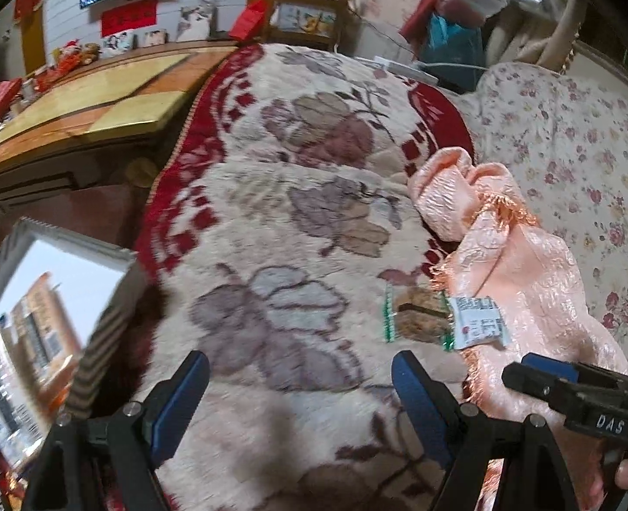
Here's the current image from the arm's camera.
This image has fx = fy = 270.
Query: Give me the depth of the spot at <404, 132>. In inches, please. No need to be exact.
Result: I'd say 15 inches.
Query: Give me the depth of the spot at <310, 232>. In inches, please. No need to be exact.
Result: I'd say 11 inches.
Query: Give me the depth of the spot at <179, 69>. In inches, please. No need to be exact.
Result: I'd say 23 inches.
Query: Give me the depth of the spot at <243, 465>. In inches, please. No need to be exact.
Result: I'd say 5 inches.
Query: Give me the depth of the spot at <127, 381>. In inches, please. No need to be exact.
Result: I'd say 6 inches.
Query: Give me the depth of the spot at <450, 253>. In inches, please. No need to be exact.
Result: I'd say 14 inches.
